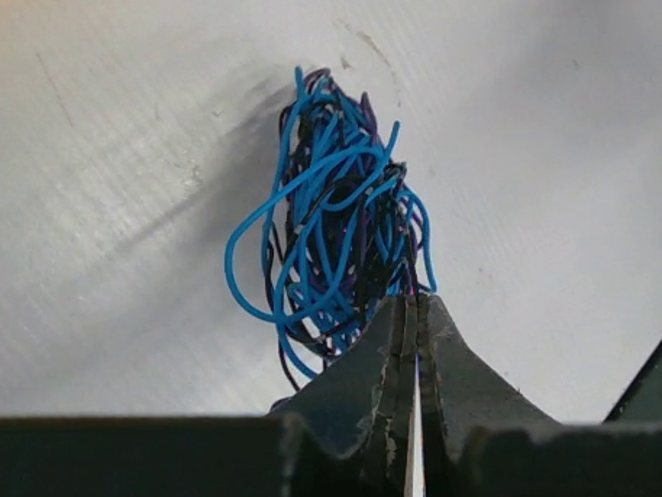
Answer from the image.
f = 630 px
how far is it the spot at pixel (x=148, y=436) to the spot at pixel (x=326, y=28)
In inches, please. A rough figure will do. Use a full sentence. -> The spot at pixel (x=326, y=28) lies at a distance from the spot at pixel (x=148, y=436) of about 9 inches.
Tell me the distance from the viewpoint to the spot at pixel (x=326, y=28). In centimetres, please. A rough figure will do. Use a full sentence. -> The camera is separated from the spot at pixel (x=326, y=28) by 25 centimetres.
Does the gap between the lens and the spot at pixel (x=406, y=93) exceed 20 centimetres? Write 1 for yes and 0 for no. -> 1
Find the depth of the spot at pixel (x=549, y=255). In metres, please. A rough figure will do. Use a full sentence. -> Looking through the camera, the spot at pixel (x=549, y=255) is about 0.31 metres away.
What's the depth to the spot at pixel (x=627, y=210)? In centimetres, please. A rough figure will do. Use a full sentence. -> Seen from the camera, the spot at pixel (x=627, y=210) lies at a depth of 34 centimetres.
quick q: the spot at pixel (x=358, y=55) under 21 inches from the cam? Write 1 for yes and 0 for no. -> 1
